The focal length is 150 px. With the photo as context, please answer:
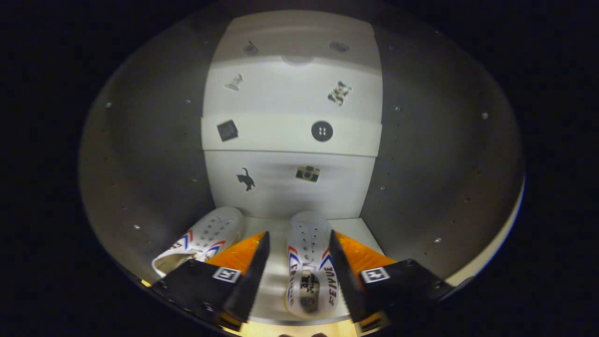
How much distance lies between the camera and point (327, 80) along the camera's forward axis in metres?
0.226

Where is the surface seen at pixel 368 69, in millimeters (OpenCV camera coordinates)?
(129, -238, 213)

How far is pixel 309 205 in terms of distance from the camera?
12.86 inches

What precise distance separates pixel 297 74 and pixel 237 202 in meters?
0.325

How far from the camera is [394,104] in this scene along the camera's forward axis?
0.660 feet

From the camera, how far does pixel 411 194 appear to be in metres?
0.174

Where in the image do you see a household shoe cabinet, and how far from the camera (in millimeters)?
[420,155], 155 millimeters

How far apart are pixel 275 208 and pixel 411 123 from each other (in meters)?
0.316

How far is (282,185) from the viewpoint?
305 mm

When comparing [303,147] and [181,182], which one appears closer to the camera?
[181,182]

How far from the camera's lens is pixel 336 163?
0.955 feet

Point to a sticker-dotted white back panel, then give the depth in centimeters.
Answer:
[290,135], 26.7 centimeters

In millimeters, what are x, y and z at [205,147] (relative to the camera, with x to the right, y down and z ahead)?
(-198, -63, 259)

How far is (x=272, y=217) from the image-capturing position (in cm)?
33.2

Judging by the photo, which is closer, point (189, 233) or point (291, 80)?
point (189, 233)

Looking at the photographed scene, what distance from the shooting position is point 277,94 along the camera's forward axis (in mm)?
234

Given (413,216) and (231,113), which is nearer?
(413,216)

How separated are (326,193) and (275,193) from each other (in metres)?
0.106

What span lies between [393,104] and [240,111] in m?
0.271
